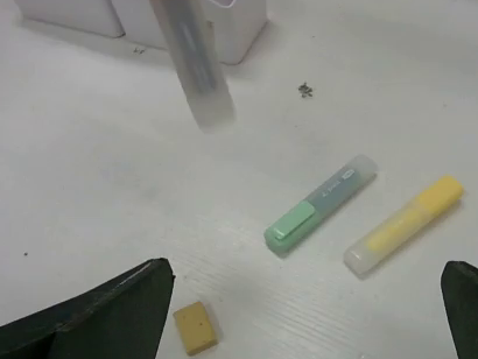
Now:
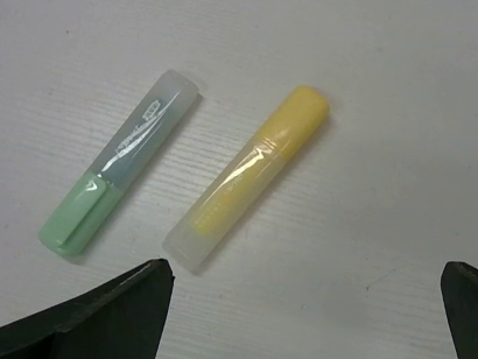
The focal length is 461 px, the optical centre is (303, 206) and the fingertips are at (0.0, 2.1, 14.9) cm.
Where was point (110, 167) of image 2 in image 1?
[317, 201]
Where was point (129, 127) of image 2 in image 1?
[332, 181]
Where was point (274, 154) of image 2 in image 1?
[425, 210]
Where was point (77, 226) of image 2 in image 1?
[293, 230]
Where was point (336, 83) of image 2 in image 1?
[467, 180]
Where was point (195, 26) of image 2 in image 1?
[377, 134]
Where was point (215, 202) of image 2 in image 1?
[384, 231]
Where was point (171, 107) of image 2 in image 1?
[360, 175]
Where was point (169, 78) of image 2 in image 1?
[361, 158]
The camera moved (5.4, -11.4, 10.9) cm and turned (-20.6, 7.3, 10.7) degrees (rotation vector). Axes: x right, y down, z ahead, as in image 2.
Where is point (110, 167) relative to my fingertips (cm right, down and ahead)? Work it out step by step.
Match in image 1: (317, 201)
Lens distortion: small
With the camera's turn undone = (317, 201) rotated by (20.6, -7.3, -10.7) degrees = (239, 30)
Parallax in y = 30 - 167 = -137 px
Pixels from centre = 30 - 206 = -176 px
Depth = (focal length × move down - pixels from centre × move ahead) / parallax = (461 × (-11.4) - (-176) × 10.9) / (-137) = (-5255.4 - (-1918.4)) / (-137) = -3337 / (-137) = 24.4 cm
Right of the camera = (x - centre x) × depth / focal length = (110 - 303) × 24.4 / 461 = -10.2 cm
Down from the camera = (y - centre y) × depth / focal length = (167 - 206) × 24.4 / 461 = -2.1 cm
Offset = (right, down, depth) - fingertips = (-10.2, -2.1, 24.4) - (0.0, 2.1, 14.9) = (-10.2, -4.2, 9.5) cm
Between the fingers? no
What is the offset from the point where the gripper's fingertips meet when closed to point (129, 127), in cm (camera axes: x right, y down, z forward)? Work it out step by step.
Match in image 1: (332, 181)
Lens distortion: small
With the camera's turn undone = (332, 181) rotated by (20.6, -7.3, -10.7) degrees = (251, 4)
Parallax in y = 4 - 127 = -123 px
Pixels from centre = 4 - 206 = -202 px
Depth = (focal length × move down - pixels from centre × move ahead) / parallax = (461 × (-11.4) - (-202) × 10.9) / (-123) = (-5255.4 - (-2201.8)) / (-123) = -3053.6 / (-123) = 24.8 cm
Right of the camera = (x - centre x) × depth / focal length = (129 - 303) × 24.8 / 461 = -9.4 cm
Down from the camera = (y - centre y) × depth / focal length = (127 - 206) × 24.8 / 461 = -4.2 cm
Offset = (right, down, depth) - fingertips = (-9.4, -4.2, 24.8) - (0.0, 2.1, 14.9) = (-9.4, -6.3, 9.9) cm
Between the fingers? no
